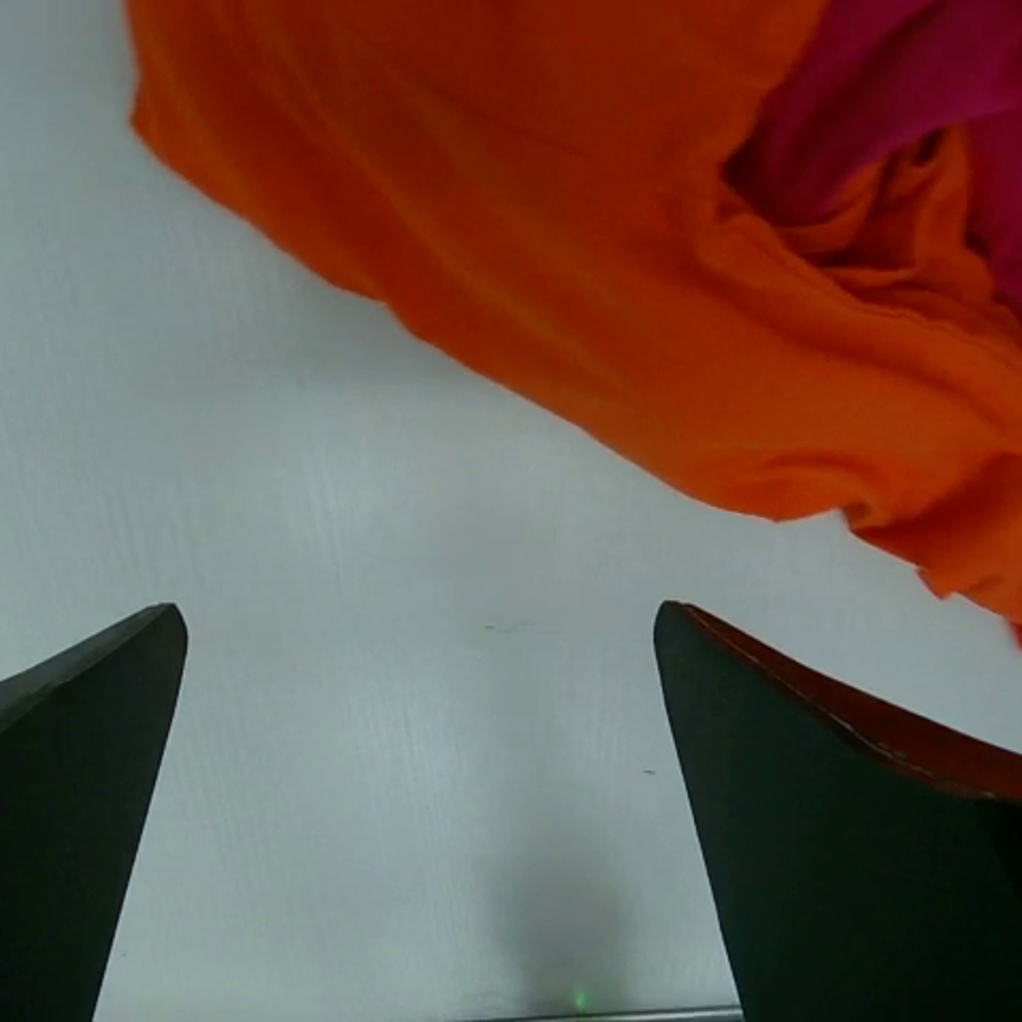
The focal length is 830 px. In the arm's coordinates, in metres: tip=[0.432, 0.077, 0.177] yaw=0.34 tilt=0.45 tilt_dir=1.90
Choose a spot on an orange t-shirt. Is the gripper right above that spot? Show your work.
Orange t-shirt: pixel (495, 169)
Going straight down, the gripper lands at: (419, 379)
Offset right in the image ≈ 0.020 m
Offset up in the image ≈ 0.071 m
Image right, in the arm's axes = (cos(yaw), sin(yaw)) = (cos(0.34), sin(0.34)) = (0.943, 0.333)
Image up, in the arm's axes = (-sin(yaw), cos(yaw)) = (-0.333, 0.943)
Move = offset right × image right + offset up × image up = 0.020 × (0.943, 0.333) + 0.071 × (-0.333, 0.943) = (-0.005, 0.074) m
Goal = tip + move = (0.432, 0.077) + (-0.005, 0.074) = (0.427, 0.151) m
Distance to move = √((-0.005)² + 0.074²) = 0.074 m
Lined up (within 0.02 m)? 0.074 ≥ 0.02, so no
